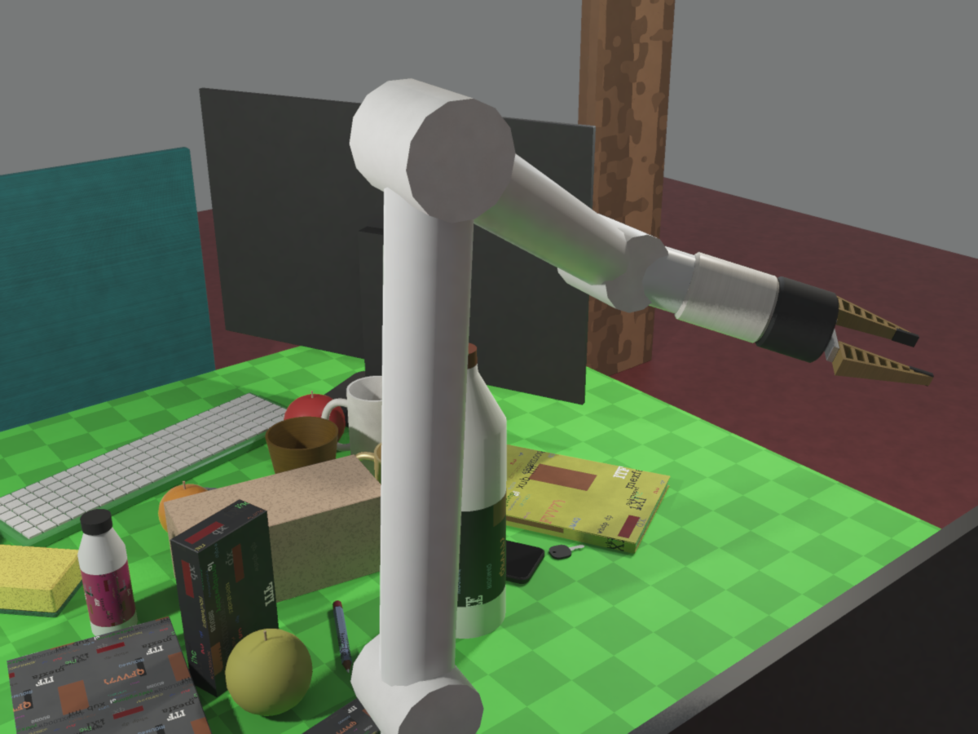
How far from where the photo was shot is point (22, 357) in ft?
10.184

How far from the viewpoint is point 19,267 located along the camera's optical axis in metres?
3.018

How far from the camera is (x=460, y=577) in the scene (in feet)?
3.601

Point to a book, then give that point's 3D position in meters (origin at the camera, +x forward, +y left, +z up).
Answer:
(581,498), at (1.355, -0.116, -0.165)

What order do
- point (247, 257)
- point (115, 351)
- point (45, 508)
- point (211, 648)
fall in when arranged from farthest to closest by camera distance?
point (115, 351) > point (247, 257) > point (45, 508) > point (211, 648)

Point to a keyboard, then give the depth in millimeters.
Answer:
(136, 470), 1416 millimeters

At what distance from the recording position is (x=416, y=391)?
0.688 meters

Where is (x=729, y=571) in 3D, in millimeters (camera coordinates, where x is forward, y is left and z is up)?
(1238, -276, -234)

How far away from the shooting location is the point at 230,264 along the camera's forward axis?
1655 mm

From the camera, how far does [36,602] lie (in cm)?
115.6

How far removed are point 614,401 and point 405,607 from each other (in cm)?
92.8

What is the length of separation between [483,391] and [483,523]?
0.445ft

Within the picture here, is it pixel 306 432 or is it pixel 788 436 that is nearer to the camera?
pixel 306 432

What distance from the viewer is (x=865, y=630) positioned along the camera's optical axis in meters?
1.018

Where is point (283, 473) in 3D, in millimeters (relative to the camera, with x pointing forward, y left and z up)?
(1246, 237, -123)

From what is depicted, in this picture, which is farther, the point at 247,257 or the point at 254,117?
the point at 247,257

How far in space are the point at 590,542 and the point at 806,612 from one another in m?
0.259

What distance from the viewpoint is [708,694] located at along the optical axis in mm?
883

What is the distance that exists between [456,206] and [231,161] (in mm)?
1032
